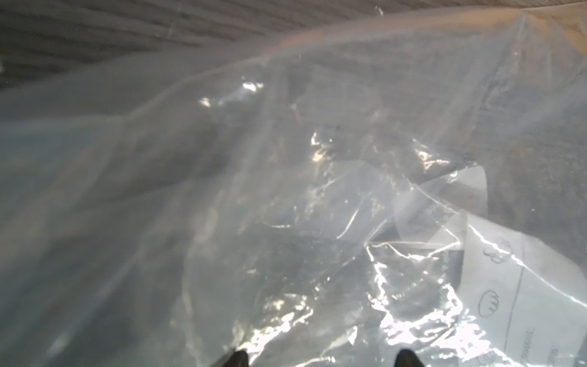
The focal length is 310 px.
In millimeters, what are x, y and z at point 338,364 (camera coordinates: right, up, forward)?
(21, -75, 136)

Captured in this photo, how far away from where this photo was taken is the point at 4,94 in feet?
0.267

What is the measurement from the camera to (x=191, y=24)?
9.5cm

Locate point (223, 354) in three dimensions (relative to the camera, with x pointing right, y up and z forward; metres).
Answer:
(-0.025, -0.058, 0.115)

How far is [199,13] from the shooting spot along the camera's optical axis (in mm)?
95

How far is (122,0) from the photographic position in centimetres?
8.8

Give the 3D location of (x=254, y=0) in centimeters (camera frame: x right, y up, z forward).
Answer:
(-1.2, 5.3, 10.0)

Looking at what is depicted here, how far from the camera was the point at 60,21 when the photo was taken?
0.084 metres

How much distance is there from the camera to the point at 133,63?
0.296ft

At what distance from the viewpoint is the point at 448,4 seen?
12.9cm

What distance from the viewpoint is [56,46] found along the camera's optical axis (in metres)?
0.084

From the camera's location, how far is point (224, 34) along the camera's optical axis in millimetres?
98
